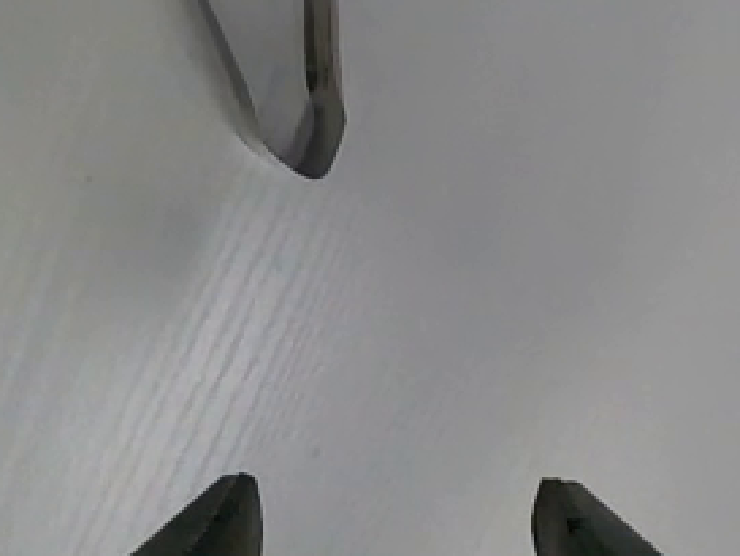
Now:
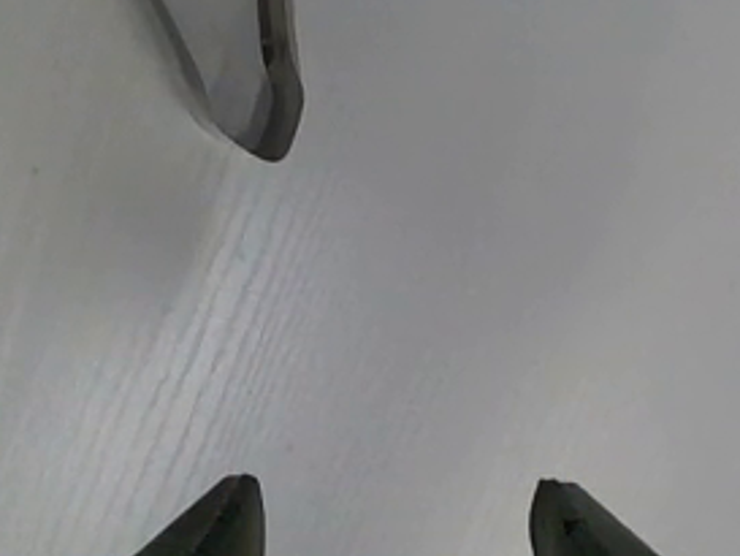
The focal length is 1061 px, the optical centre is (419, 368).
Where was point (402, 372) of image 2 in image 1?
[426, 386]
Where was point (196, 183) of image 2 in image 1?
[240, 197]
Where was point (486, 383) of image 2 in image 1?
[506, 400]
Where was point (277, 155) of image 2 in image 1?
[318, 174]
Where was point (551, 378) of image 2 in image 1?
[568, 398]
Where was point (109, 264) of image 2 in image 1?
[155, 270]
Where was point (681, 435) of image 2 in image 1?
[692, 459]
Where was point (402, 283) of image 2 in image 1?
[429, 300]
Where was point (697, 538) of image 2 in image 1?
out of view
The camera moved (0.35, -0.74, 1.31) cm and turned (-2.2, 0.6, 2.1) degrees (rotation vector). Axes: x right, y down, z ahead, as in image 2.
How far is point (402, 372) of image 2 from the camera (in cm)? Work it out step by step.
In image 1: (426, 386)
Lens distortion: small
Corrected for the turn = (426, 386) rotated by (2.2, -0.6, -2.1) degrees = (415, 345)
Parallax in y = 345 − 372 = -27 px
Pixels from centre = 345 − 368 = -23 px
Depth = (focal length × move down − pixels from centre × move ahead) / parallax = (1061 × (-0.74) − (-23) × 1.31) / (-27) = (-785.14 − (-30.13)) / (-27) = -755.01 / (-27) = 28.0 cm
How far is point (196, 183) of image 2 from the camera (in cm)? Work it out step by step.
In image 1: (240, 197)
Lens distortion: small
Corrected for the turn = (240, 197) rotated by (2.2, -0.6, -2.1) degrees = (220, 162)
Parallax in x = 220 − 196 = 24 px
Pixels from centre = 220 − 419 = -199 px
Depth = (focal length × move right − pixels from centre × move ahead) / parallax = (1061 × 0.35 − (-199) × 1.31) / 24 = (371.35 − (-260.69)) / 24 = 632.04 / 24 = 26.3 cm
